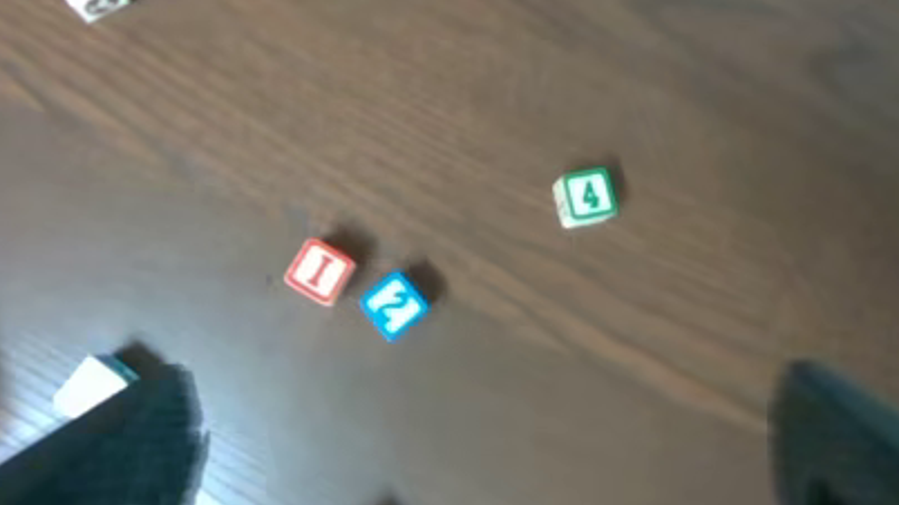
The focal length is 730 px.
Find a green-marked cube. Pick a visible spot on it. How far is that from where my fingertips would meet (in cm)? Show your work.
Where the fingertips would meet: pixel (472, 419), depth ≈ 9.5 cm
Green-marked cube: pixel (582, 188), depth ≈ 45.0 cm
Ahead = object depth - fingertip depth = 45.0 - 9.5 = 35.5 cm
Right of the fingertips ≈ 6.7 cm
Down from the fingertips ≈ -1.2 cm
Distance = √(ahead² + right² + down²) = √(35.5² + 6.7² + (-1.2)²) = 36.1 cm
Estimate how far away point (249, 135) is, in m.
0.47
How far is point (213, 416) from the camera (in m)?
0.43
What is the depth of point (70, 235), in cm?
44.9
